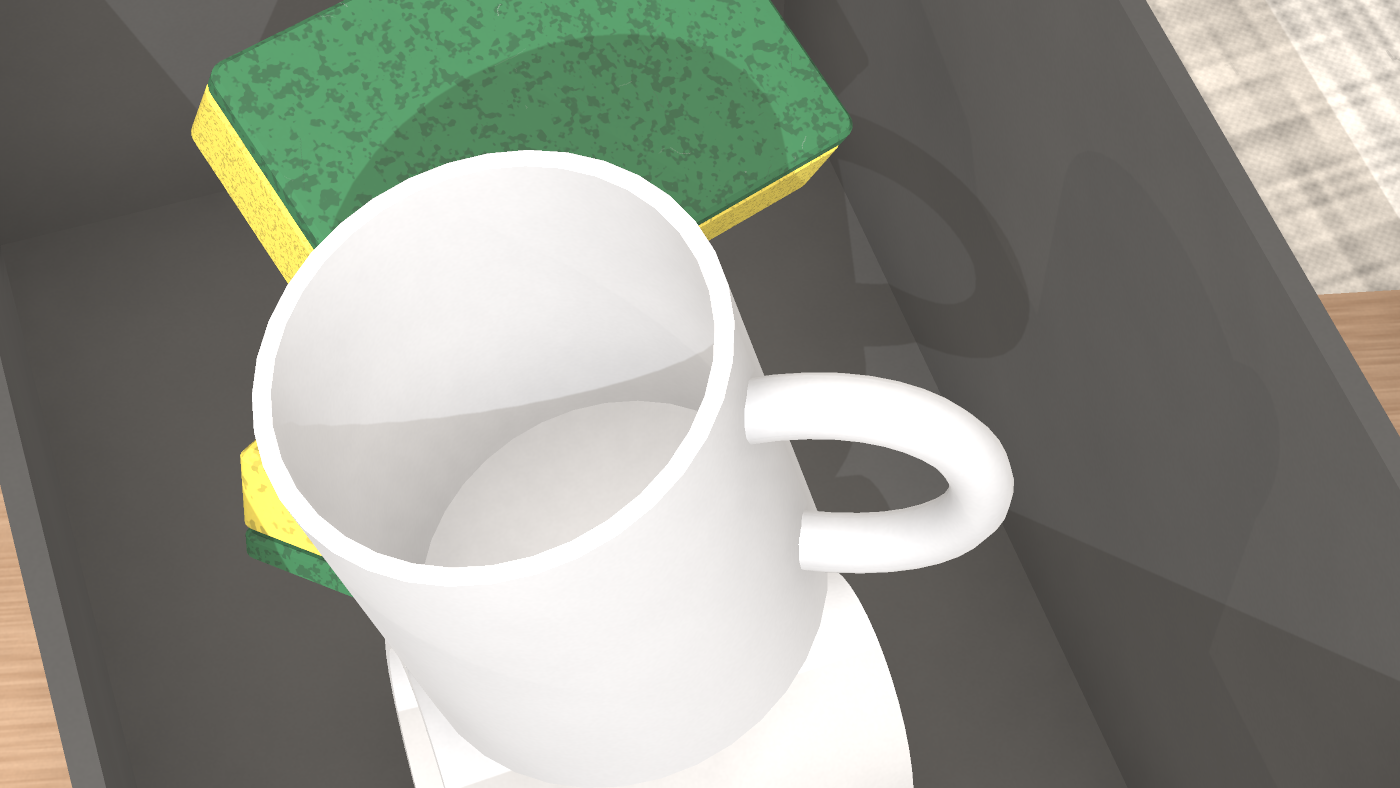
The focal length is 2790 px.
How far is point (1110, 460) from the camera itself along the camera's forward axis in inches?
20.86

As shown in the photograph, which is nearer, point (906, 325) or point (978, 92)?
point (978, 92)

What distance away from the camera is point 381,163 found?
1.665 feet

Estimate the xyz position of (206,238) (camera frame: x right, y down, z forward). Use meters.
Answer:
(-0.114, -0.036, 0.645)

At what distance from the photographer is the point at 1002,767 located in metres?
0.572

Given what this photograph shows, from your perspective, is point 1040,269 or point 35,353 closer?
point 1040,269

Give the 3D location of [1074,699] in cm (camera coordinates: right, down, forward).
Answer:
(7.8, 6.4, 58.1)

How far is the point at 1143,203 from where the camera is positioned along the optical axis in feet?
1.577

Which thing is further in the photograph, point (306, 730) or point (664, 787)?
point (306, 730)

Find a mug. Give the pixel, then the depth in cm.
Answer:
[540, 420], 49.7 cm

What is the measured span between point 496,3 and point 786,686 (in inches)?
5.74

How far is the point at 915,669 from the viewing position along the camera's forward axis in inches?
23.02

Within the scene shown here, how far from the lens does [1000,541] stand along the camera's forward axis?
23.75 inches

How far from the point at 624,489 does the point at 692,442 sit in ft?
0.289

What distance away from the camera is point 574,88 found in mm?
525

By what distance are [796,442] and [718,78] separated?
0.110 m

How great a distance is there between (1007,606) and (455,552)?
152 mm

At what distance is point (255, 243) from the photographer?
2.116ft
